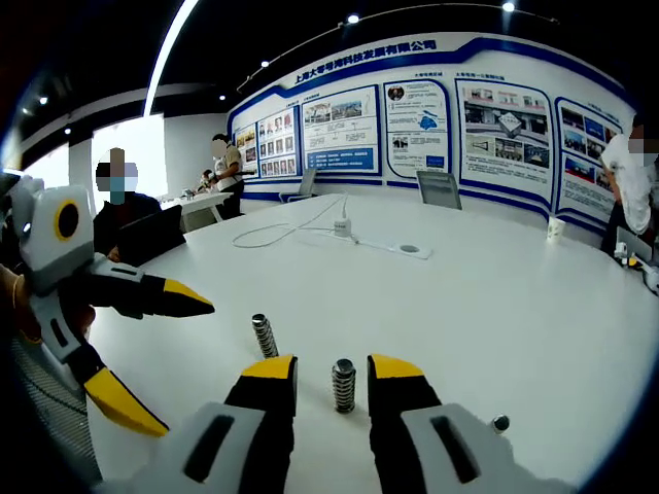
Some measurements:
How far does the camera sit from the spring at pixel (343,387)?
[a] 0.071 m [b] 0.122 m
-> b
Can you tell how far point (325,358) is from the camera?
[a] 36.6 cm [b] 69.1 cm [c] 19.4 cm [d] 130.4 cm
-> c
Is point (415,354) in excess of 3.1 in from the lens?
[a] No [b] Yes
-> b
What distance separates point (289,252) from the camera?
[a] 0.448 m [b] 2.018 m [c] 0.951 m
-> a
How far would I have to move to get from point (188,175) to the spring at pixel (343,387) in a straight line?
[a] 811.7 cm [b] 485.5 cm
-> b
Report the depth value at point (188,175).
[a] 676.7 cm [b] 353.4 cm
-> b
